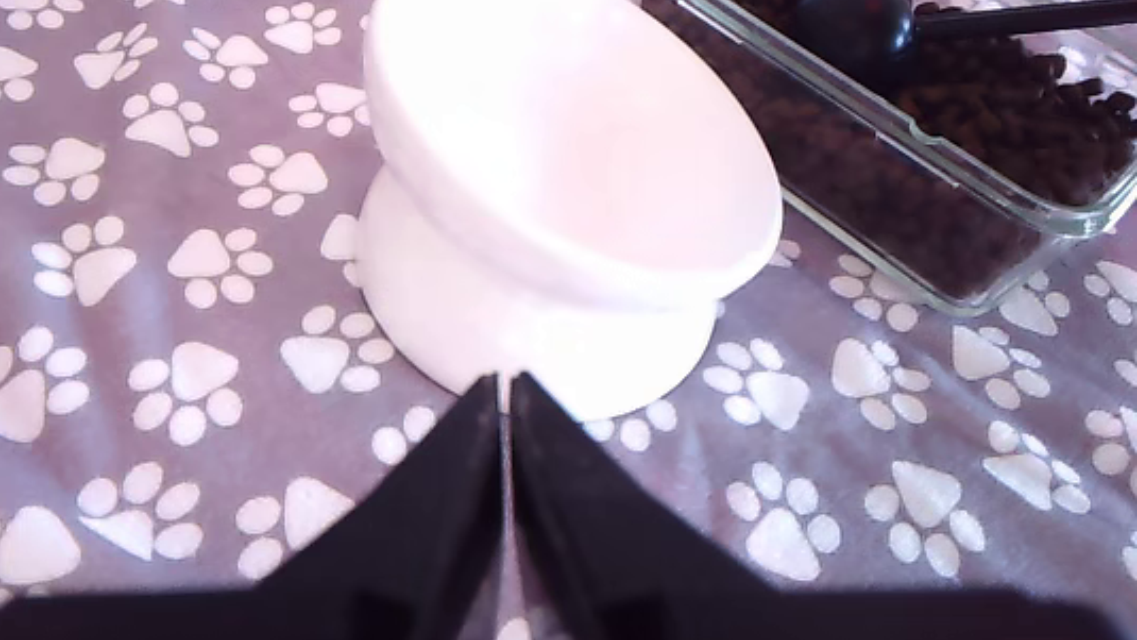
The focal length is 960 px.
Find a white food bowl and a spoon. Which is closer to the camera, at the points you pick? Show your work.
White food bowl: at (572, 194), depth ≈ 29.8 cm
Spoon: at (851, 22), depth ≈ 34.2 cm
Compare the depths: 29.8 < 34.2
Closer: white food bowl
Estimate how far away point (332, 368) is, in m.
0.283
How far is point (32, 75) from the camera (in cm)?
34.9
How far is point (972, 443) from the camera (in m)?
0.293
